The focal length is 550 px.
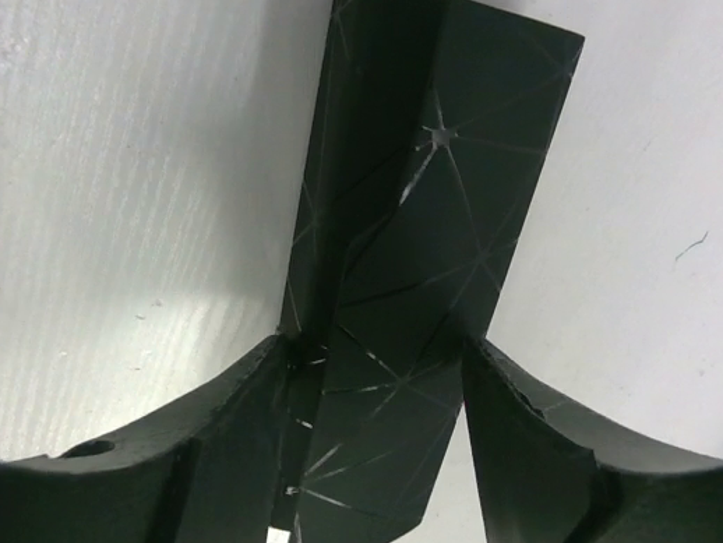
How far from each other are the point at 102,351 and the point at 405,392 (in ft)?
0.283

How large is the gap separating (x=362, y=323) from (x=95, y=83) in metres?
0.082

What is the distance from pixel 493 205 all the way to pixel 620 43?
75 millimetres

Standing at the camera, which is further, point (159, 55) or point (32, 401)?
point (32, 401)

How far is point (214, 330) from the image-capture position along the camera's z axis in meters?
0.164

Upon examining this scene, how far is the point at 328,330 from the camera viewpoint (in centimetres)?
13.6

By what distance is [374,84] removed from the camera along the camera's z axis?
11.7cm

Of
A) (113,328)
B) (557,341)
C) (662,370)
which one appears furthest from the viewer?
(662,370)

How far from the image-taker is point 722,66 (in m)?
0.178

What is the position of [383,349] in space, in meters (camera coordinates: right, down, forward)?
(0.006, 0.020, 0.142)

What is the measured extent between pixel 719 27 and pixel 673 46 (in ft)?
0.059

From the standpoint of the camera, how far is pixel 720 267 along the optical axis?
22.7 centimetres

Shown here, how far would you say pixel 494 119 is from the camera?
4.85 inches

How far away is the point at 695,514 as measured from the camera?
1.77 inches

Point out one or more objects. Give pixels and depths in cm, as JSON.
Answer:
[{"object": "black oblong case", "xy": [418, 211], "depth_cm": 12.7}]

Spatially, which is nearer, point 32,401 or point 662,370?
point 32,401

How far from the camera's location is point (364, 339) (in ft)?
0.456

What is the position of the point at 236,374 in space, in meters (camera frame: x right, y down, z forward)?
(-0.026, 0.021, 0.112)
